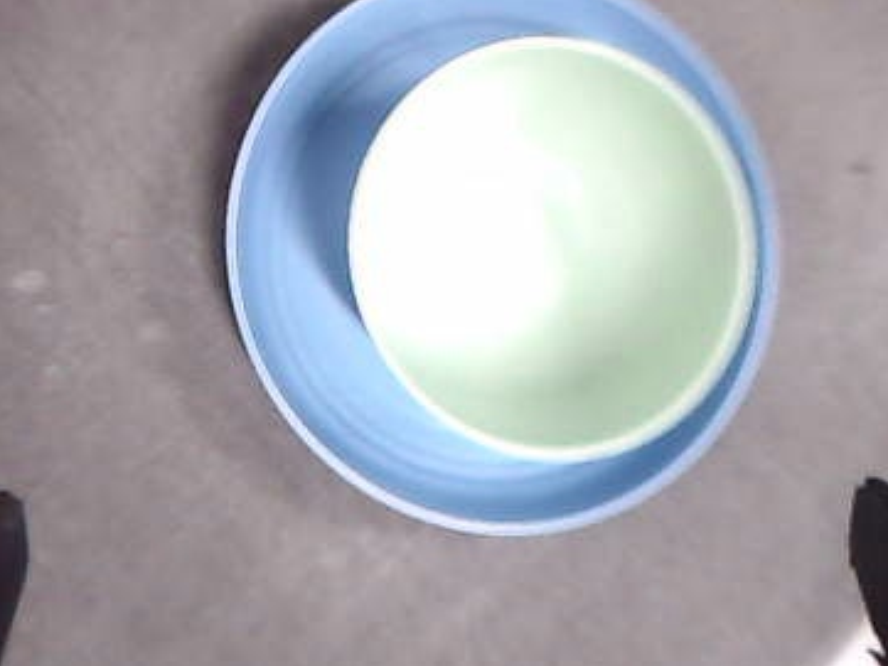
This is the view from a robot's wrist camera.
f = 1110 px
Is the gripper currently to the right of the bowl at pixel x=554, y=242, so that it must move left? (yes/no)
No
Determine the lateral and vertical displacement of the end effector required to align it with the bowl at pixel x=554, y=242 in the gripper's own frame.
Right: 40 millimetres, down: 71 millimetres
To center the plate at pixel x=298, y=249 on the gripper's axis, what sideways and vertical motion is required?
Left: 52 millimetres, down: 65 millimetres
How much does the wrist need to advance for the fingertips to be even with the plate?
Approximately 258 millimetres
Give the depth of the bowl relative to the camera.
Approximately 412 millimetres
